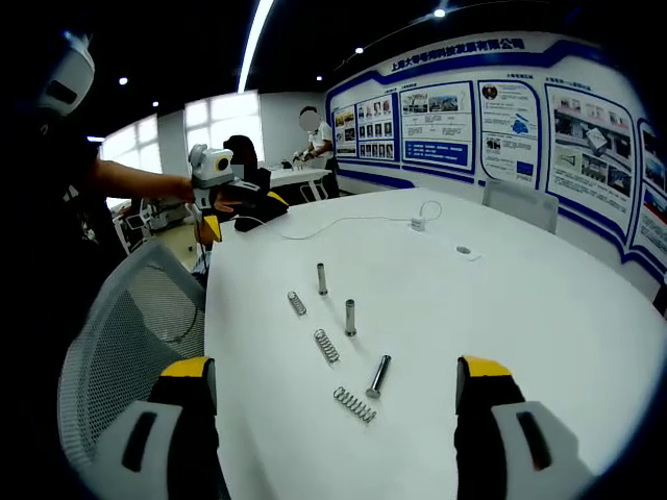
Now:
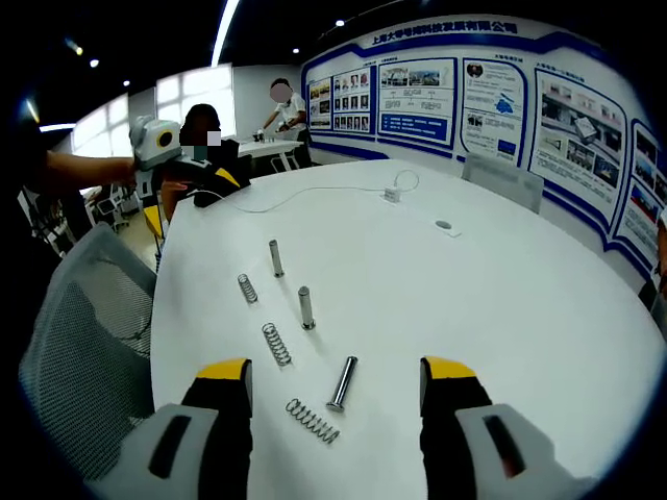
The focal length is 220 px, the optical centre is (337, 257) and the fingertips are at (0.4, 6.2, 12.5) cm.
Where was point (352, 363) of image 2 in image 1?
[386, 360]
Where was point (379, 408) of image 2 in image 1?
[410, 396]
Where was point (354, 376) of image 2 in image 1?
[388, 370]
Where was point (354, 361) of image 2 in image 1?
[388, 359]
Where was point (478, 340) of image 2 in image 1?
[496, 344]
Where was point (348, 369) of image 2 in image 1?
[383, 365]
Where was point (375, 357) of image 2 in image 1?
[406, 357]
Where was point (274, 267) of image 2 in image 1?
[319, 286]
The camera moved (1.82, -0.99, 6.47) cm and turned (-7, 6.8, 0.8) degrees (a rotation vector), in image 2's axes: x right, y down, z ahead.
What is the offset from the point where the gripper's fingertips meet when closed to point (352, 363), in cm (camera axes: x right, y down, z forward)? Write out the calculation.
Same point in image 1: (386, 360)
Lens distortion: too large to triangulate
Depth ≈ 19.9 cm
Right of the camera ≈ 1.5 cm
Down from the camera ≈ 10.4 cm
Offset = (right, down, depth) - fingertips = (1.5, 10.4, 19.9) - (0.4, 6.2, 12.5) = (1.1, 4.2, 7.4) cm
Between the fingers? no
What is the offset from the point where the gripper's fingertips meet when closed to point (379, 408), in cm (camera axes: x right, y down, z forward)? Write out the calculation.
Same point in image 1: (410, 396)
Lens distortion: significant, but it mostly cancels in the depth
Without the rotation = (410, 396) rotated by (7, -6.8, -0.8) degrees = (380, 357)
Parallax in y = 357 - 408 = -51 px
Pixels from centre = 357 - 257 = 100 px
Depth = (focal length * move down - pixels from centre * move ahead) / parallax = (220 * (-0.99) - 100 * 6.47) / (-51) = (-217.8 - 647) / (-51) = -864.8 / (-51) = 17.0 cm
Right of the camera ≈ 4.0 cm
Down from the camera ≈ 14.3 cm
Offset = (right, down, depth) - fingertips = (4.0, 14.3, 17.0) - (0.4, 6.2, 12.5) = (3.6, 8.1, 4.5) cm
Between the fingers? no
